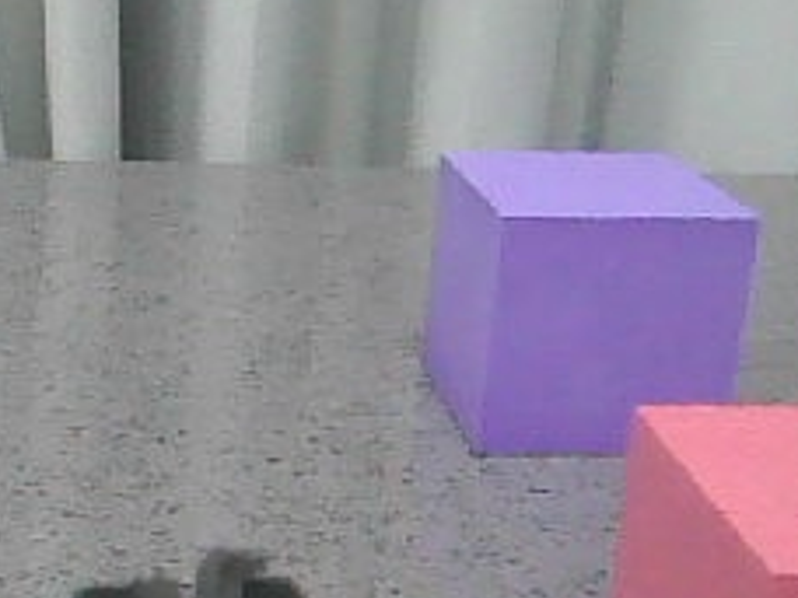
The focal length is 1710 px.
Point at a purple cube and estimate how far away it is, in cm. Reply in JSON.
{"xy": [593, 271], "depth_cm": 39.4}
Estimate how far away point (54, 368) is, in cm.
45.2
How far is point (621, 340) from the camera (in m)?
0.401
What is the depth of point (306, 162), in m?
0.694
